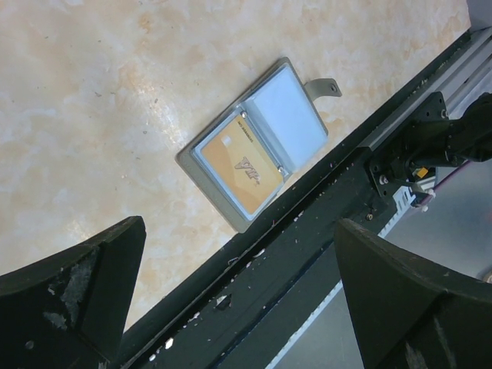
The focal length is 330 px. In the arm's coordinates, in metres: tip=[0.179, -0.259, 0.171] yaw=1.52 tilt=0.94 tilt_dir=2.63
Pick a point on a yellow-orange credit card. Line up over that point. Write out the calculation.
Yellow-orange credit card: at (234, 153)
Spot straight below the gripper: (139, 197)
Offset right in the picture ≈ 0.087 m
Offset up in the picture ≈ 0.039 m
Picture right, in the arm's axes = (cos(yaw), sin(yaw)) = (cos(1.52), sin(1.52)) = (0.051, 0.999)
Picture up, in the arm's axes = (-sin(yaw), cos(yaw)) = (-0.999, 0.051)
Move = offset right * picture right + offset up * picture up = 0.087 * (0.051, 0.999) + 0.039 * (-0.999, 0.051) = (-0.035, 0.089) m
Goal = tip + move = (0.179, -0.259) + (-0.035, 0.089) = (0.144, -0.170) m
Length of the move = sqrt((-0.035)^2 + 0.089^2) = 0.096 m
Lined up before moving (within 0.02 m)? 0.096 >= 0.02, so no
